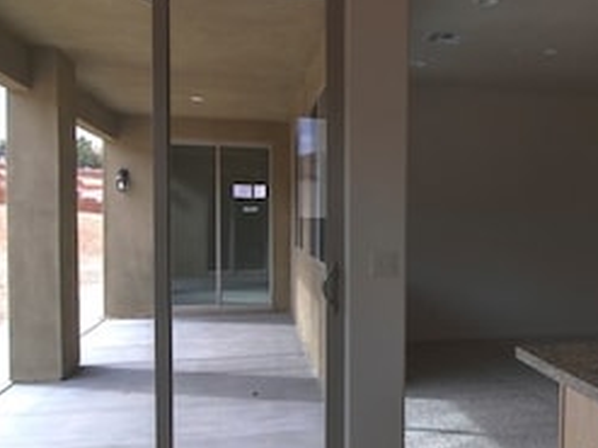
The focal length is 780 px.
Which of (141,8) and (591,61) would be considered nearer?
(141,8)

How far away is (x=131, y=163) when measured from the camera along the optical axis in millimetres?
4374

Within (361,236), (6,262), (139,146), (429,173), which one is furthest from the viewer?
(429,173)

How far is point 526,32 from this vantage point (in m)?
5.61

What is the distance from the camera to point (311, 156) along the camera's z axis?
3.80 m

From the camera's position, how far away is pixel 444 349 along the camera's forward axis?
752 cm

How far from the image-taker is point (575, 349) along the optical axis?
87.8 inches

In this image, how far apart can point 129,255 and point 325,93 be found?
2.29m

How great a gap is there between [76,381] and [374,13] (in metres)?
3.45

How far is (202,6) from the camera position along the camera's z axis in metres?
3.61

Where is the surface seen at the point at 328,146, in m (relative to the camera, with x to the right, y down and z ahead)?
(0.15, -0.35, 3.63)

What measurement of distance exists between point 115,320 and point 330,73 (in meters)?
2.78

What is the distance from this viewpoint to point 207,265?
3.76 meters

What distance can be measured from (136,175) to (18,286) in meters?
2.10

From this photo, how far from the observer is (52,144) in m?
5.85

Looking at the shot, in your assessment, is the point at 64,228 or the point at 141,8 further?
the point at 64,228

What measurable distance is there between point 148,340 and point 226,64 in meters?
1.45

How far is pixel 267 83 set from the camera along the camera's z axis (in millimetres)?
3860

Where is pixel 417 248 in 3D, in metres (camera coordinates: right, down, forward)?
(1.24, 0.25, 8.06)

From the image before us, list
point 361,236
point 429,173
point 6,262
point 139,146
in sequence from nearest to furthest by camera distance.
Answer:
1. point 361,236
2. point 139,146
3. point 6,262
4. point 429,173

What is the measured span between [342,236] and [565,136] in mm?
5348

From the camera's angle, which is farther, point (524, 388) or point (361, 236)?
point (524, 388)

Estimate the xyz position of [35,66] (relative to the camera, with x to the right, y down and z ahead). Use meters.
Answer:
(-1.52, -0.93, 5.24)
